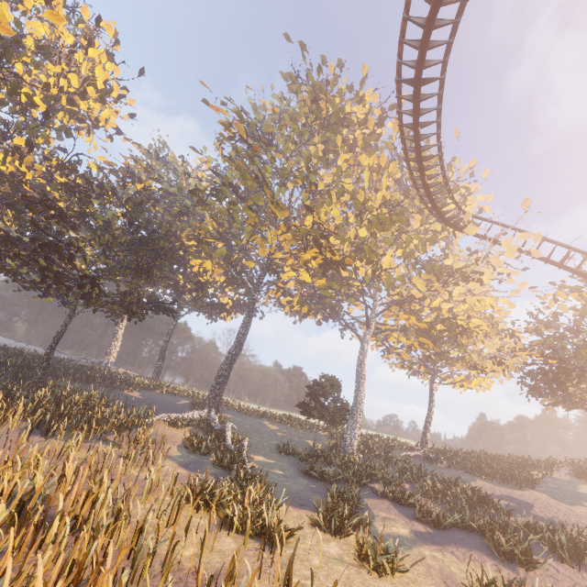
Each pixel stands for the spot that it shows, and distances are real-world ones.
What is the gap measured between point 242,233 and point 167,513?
36.9m

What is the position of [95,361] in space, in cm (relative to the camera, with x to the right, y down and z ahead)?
(-2694, 931, 4000)

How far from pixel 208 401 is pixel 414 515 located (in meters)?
19.2

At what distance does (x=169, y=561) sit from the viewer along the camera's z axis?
22.5ft

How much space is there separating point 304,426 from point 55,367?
27139 mm

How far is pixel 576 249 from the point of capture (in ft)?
67.5

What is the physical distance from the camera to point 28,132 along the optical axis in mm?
23688

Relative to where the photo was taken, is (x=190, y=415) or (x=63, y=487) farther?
(x=190, y=415)

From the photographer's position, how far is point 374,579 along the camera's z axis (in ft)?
30.7

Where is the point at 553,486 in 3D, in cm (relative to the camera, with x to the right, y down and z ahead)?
(2349, 1744, 2652)

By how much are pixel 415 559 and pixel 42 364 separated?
2669 centimetres

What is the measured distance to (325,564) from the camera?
9.47 meters

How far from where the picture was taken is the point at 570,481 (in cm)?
2831

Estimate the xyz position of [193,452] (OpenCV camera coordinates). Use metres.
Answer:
(-6.20, 9.92, 18.30)

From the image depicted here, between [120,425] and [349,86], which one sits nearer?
[120,425]

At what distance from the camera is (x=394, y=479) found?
20.2m

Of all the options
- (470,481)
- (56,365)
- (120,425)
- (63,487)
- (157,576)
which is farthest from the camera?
(56,365)

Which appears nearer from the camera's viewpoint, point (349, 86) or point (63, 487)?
point (63, 487)

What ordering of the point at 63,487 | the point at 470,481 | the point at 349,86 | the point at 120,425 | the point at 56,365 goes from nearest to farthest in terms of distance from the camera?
1. the point at 63,487
2. the point at 120,425
3. the point at 470,481
4. the point at 56,365
5. the point at 349,86

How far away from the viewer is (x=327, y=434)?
1217 inches

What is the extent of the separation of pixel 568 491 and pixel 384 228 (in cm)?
2830

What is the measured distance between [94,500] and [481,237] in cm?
2887

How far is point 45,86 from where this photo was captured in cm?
2070
